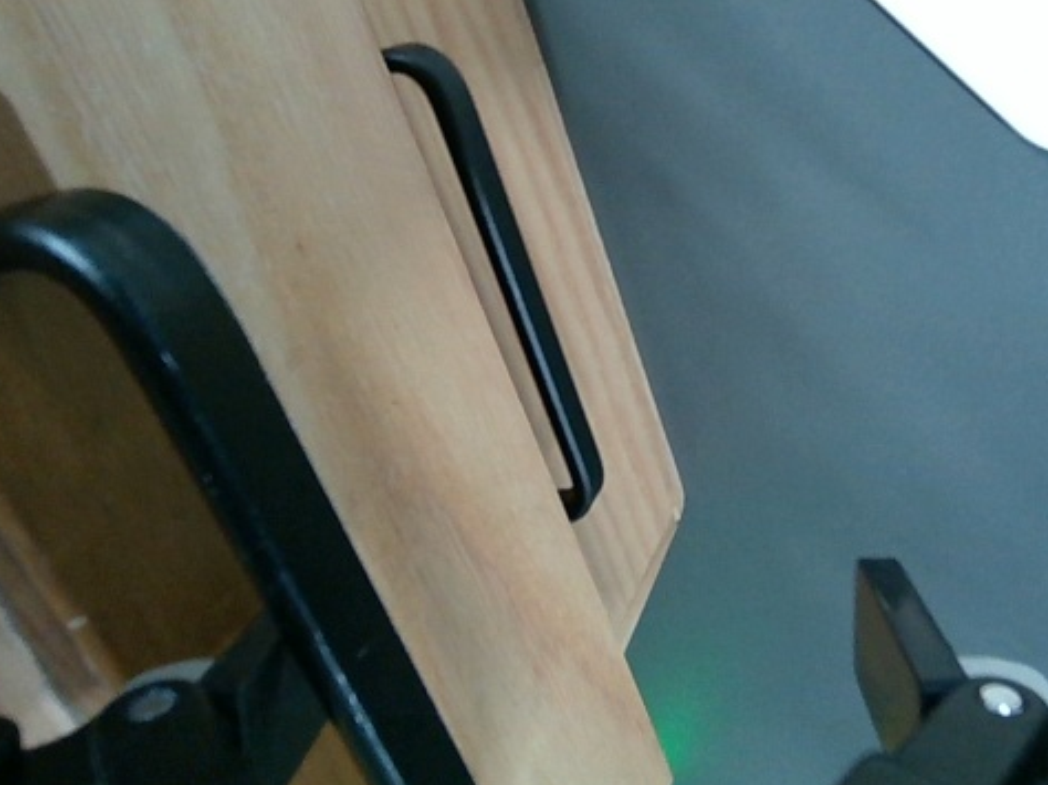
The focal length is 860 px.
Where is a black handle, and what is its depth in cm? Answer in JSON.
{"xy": [425, 65], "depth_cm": 24.2}
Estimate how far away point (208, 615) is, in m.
0.141
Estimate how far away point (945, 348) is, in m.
0.367
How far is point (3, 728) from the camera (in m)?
0.093
